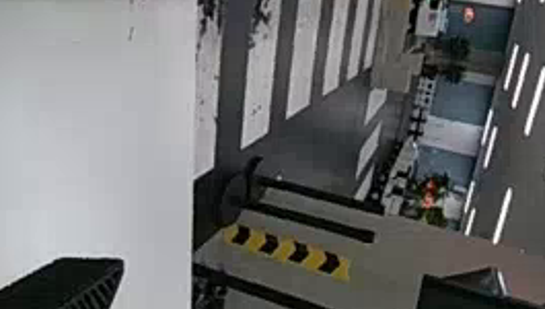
The depth of the spot at <476, 155> is 14.66 meters.
Of the spot at <87, 159> and the spot at <13, 200>, the one farther from the camera is the spot at <87, 159>.
The camera is separated from the spot at <204, 11> by 2.01 meters.
The distance from the camera to the spot at <270, 122> comes out to 3.12 meters.
Measured in 3D, the distance from the spot at <251, 163> to the spot at <87, 159> is 2.49 meters.
The spot at <251, 163> lies at roughly 2.99 meters from the camera.
In this image, the depth of the spot at <253, 227> is roughly 2.85 meters.
